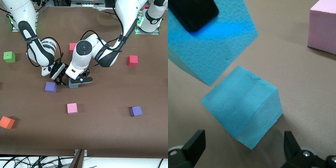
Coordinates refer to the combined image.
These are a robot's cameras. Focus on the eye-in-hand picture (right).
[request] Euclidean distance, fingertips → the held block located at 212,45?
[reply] 0.109 meters
